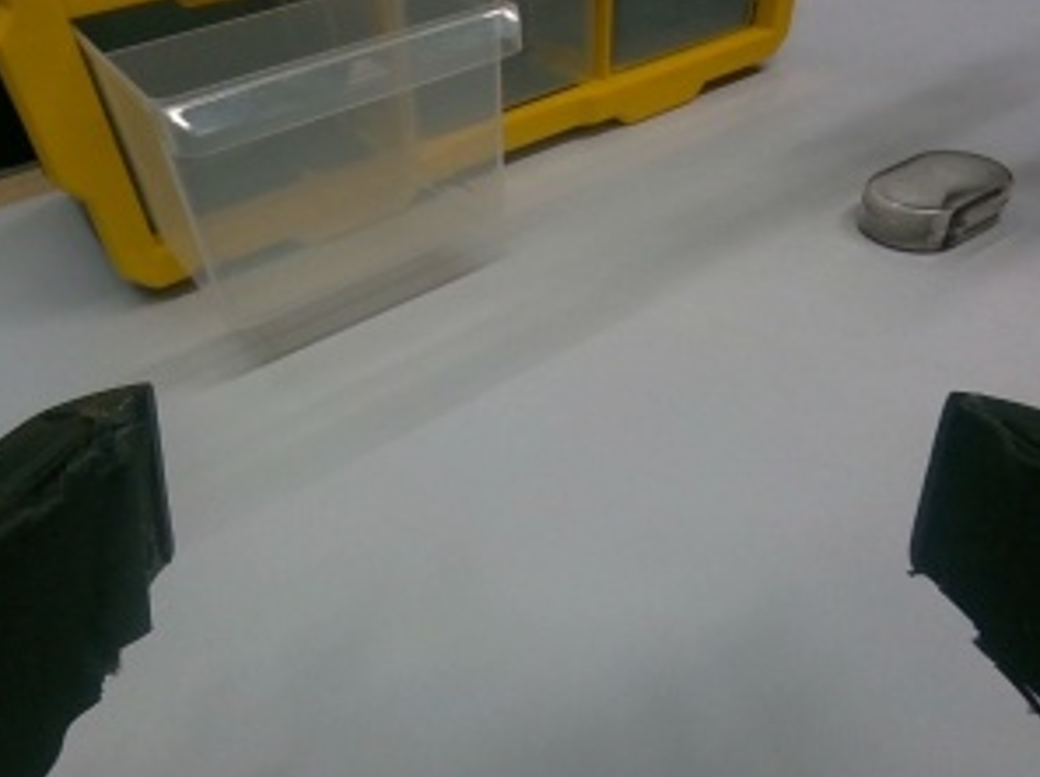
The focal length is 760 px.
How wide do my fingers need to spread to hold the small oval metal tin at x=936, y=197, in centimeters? Approx. 5.8 centimeters.
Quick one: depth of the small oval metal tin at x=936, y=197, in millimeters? Approx. 299 millimeters.
